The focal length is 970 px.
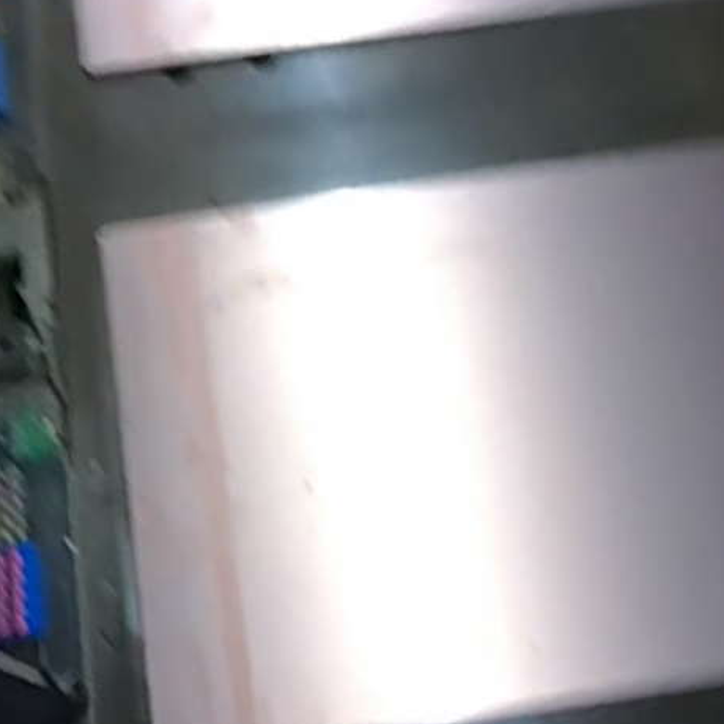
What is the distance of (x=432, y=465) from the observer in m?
0.619

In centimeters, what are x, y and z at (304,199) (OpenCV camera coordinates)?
(-4.0, -11.0, 67.5)

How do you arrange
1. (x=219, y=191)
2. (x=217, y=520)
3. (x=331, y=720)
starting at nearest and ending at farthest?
(x=331, y=720) → (x=217, y=520) → (x=219, y=191)

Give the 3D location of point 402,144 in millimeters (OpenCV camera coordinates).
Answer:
(27, -150, 692)

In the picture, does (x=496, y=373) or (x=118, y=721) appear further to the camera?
(x=496, y=373)

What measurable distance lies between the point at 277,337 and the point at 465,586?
20.0cm

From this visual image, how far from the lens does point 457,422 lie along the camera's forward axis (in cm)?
63.0

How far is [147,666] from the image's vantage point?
1.864 ft

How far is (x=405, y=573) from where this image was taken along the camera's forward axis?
1.934 ft

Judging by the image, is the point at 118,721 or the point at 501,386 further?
the point at 501,386

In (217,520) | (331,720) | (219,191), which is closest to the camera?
(331,720)

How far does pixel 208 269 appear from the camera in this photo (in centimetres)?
65.0

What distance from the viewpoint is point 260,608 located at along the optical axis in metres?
0.581

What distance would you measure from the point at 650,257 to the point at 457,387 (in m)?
0.150

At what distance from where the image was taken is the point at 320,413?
2.048 ft

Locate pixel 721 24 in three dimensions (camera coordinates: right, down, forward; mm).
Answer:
(252, -235, 721)

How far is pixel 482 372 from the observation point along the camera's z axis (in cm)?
63.9

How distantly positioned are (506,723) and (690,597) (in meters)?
0.133

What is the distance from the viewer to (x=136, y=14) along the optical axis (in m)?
0.712

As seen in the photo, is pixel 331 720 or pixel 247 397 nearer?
pixel 331 720

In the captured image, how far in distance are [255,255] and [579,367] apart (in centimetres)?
22.5

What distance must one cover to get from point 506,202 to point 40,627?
0.404 m

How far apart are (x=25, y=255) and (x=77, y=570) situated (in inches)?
9.15
